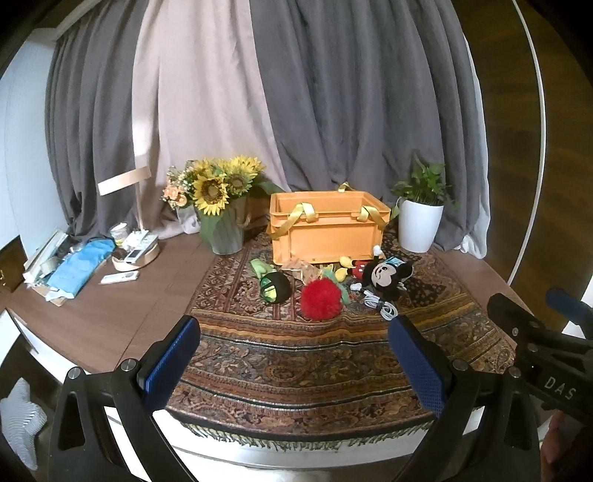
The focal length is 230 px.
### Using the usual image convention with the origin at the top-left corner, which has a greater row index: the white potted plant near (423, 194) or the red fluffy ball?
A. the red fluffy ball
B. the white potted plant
A

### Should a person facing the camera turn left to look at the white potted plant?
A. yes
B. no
A

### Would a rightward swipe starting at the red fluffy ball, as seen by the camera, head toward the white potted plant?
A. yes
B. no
A

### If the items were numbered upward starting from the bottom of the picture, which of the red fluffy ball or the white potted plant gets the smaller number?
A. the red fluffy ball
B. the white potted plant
A

